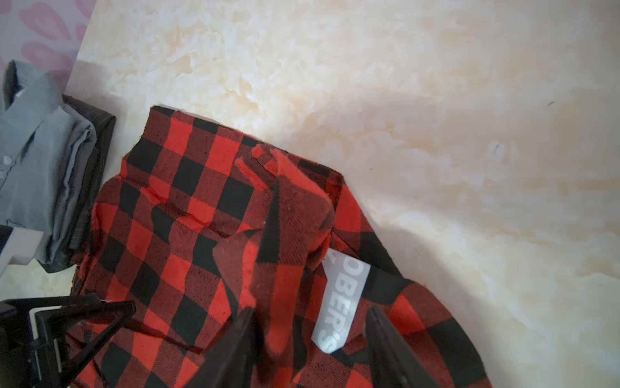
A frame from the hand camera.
Which side of the frame should the arm head for if it wants to avoid the darker folded cloth at pixel <97, 151>: left or right?
Right.
Is the claim 'the darker folded cloth at pixel <97, 151> is not on the right side of the photo' correct?
Yes.
